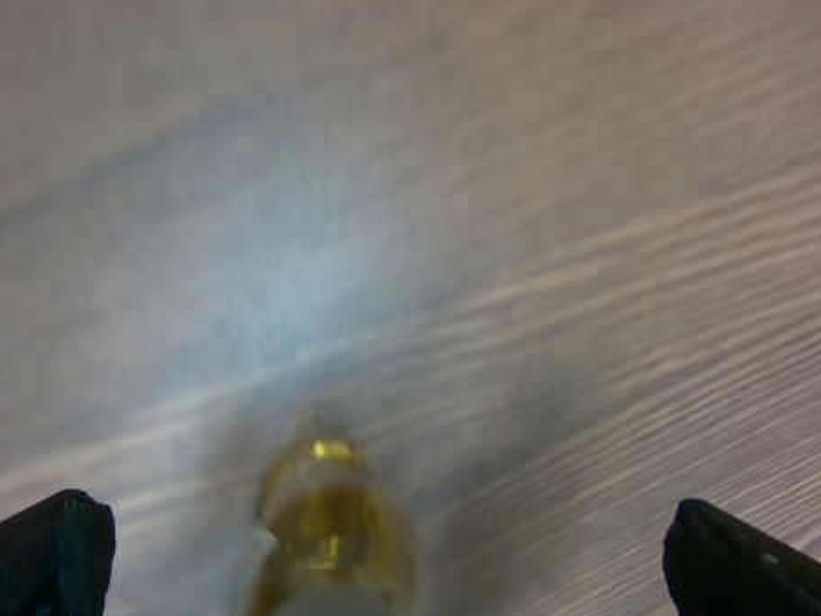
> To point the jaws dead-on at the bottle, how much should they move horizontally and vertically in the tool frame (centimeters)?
Left: 1.9 cm; down: 13.0 cm.
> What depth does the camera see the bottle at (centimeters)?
24.5 cm.
